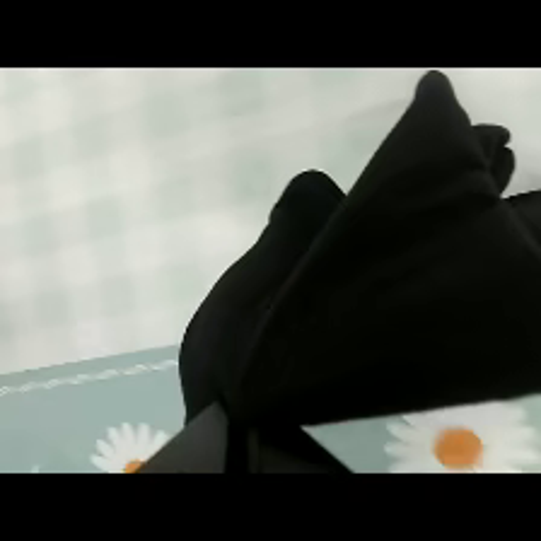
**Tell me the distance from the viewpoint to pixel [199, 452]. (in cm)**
14.1 cm

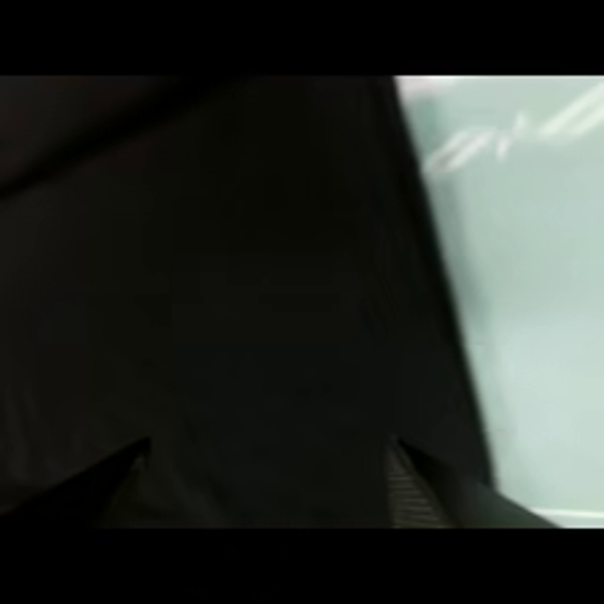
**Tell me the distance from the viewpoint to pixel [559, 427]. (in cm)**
19.7 cm

